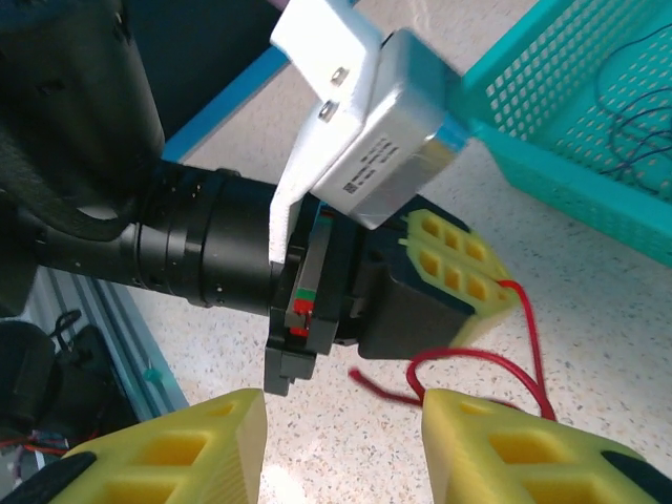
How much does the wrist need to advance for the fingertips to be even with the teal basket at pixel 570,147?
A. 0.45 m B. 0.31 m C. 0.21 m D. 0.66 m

B. 0.31 m

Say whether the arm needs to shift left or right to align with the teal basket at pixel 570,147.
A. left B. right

B. right

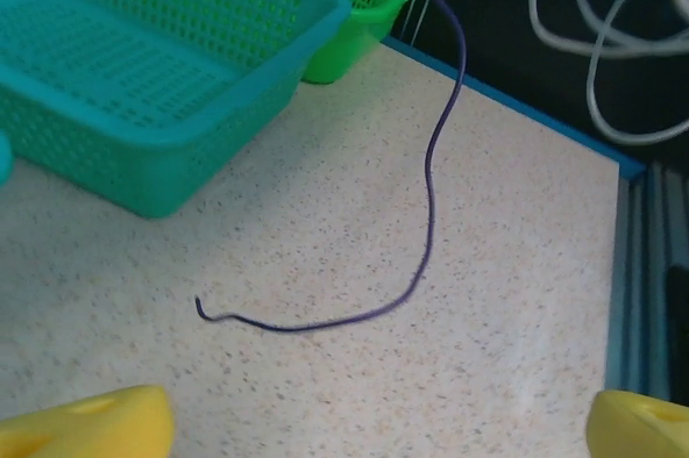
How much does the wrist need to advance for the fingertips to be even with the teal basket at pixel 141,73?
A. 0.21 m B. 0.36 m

B. 0.36 m

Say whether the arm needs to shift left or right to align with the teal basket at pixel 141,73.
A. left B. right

A. left

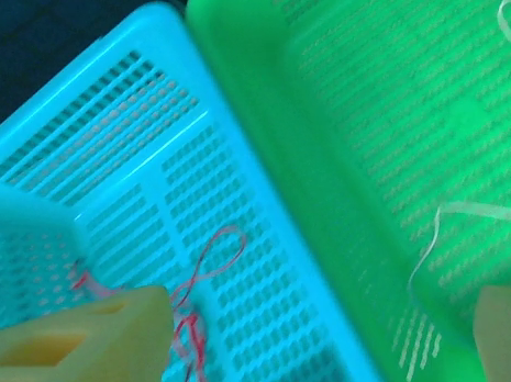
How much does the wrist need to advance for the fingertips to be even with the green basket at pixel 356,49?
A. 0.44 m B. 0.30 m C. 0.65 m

B. 0.30 m

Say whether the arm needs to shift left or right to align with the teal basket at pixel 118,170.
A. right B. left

B. left

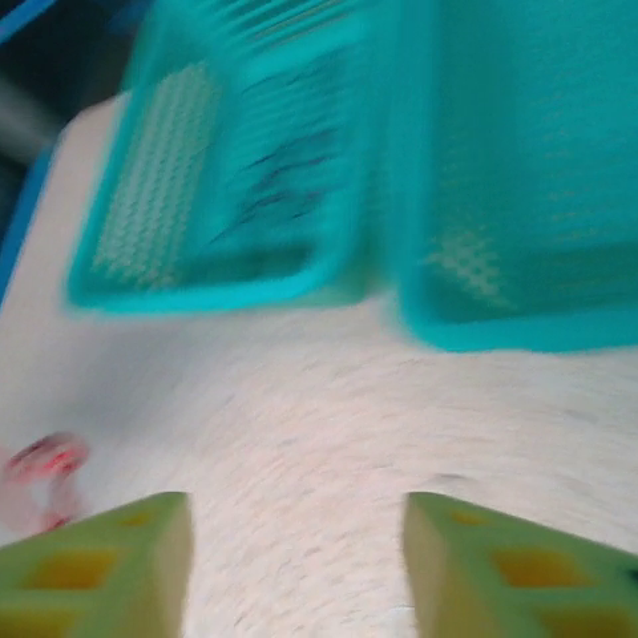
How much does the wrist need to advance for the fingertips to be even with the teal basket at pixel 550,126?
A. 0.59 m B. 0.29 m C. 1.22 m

B. 0.29 m

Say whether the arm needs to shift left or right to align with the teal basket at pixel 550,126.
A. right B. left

A. right

